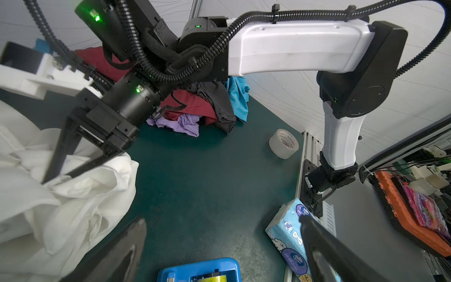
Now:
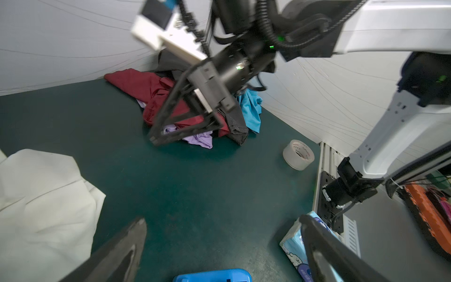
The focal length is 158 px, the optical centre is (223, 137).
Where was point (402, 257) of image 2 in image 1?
[370, 235]
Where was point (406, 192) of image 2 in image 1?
[375, 178]
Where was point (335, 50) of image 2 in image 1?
moved
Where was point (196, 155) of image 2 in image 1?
[182, 144]
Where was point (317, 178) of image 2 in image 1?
[301, 167]
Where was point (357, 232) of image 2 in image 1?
[334, 215]
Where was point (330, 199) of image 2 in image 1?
[311, 186]
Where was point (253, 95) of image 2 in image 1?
[241, 82]
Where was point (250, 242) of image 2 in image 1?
[237, 230]
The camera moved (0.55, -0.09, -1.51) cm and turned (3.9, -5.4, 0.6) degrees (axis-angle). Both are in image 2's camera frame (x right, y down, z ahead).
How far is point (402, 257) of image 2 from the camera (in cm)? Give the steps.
In image 1: (370, 235)
Lens distortion: small, but non-square pixels can throw off triangulation
Depth ≈ 47.9 cm
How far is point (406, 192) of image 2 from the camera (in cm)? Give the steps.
In image 1: (375, 178)
Lens distortion: small
Corrected for the turn = (375, 178) rotated by (-3.9, 5.4, -0.6) degrees = (411, 193)
Shift in x = 411 − 406 = 5 px, too small to triangulate
Depth ≈ 71.7 cm
